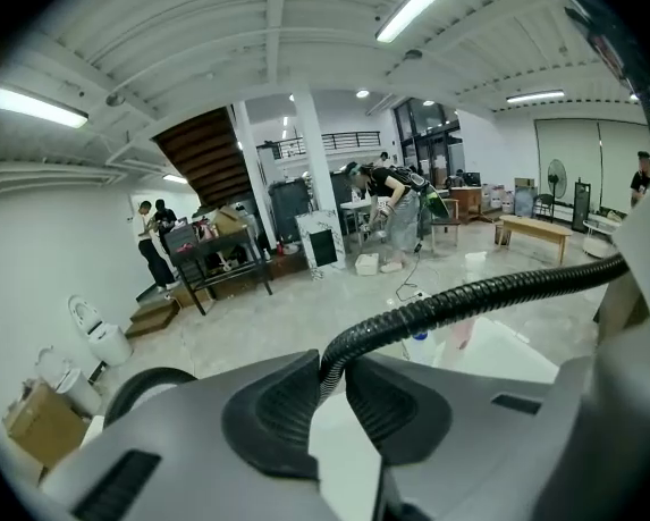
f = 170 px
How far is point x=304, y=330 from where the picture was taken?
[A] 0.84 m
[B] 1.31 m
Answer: B
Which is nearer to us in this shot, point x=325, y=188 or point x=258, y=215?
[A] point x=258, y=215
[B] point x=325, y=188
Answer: B
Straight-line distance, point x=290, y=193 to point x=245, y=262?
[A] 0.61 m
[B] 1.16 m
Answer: B
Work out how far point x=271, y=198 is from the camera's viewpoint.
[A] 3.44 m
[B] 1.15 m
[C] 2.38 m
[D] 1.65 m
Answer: C
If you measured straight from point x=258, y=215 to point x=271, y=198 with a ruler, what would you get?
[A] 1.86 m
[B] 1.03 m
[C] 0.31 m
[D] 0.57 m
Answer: D
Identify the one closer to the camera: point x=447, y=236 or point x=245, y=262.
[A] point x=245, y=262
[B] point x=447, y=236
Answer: A
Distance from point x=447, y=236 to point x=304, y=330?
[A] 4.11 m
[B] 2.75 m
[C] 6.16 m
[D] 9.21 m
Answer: B
